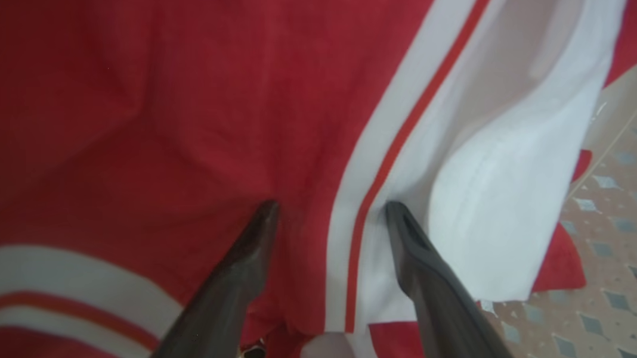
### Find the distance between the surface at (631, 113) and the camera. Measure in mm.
approximately 116 millimeters

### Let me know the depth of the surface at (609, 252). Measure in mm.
approximately 107 millimeters

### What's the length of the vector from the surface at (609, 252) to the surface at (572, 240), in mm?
approximately 13 millimeters

